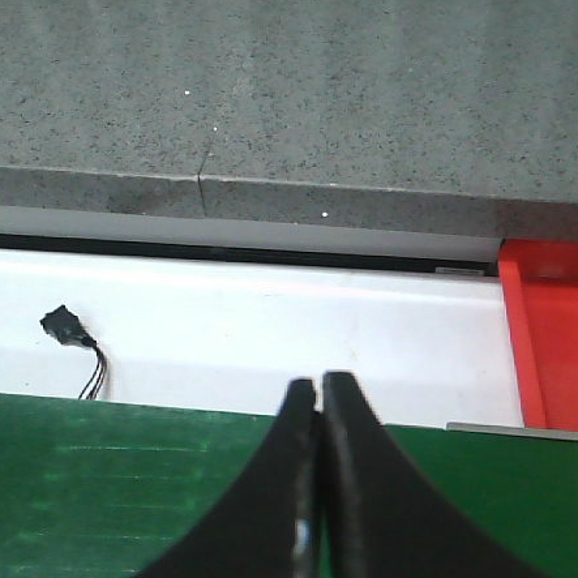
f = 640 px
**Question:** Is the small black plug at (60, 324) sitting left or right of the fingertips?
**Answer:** Left

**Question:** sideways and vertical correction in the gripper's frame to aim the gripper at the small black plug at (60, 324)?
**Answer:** Left: 18.9cm, down: 14.5cm

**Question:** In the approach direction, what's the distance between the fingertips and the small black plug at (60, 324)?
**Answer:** 32.7cm

